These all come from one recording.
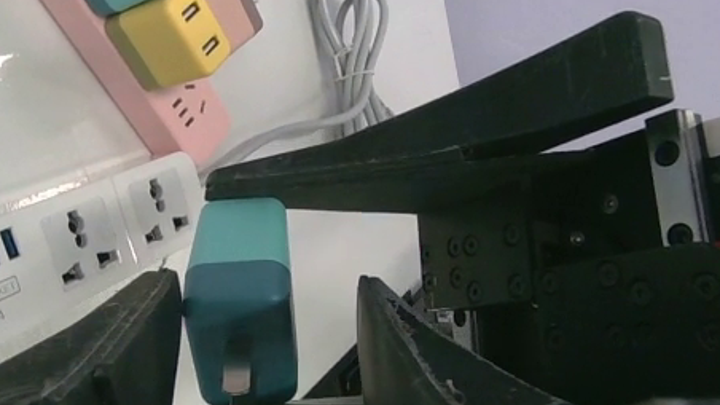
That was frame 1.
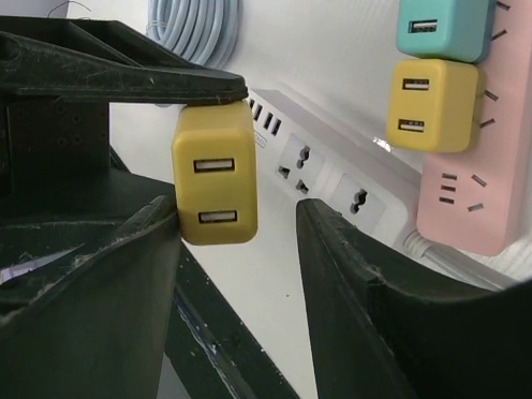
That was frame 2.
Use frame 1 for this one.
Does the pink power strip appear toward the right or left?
left
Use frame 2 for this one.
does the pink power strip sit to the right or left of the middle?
right
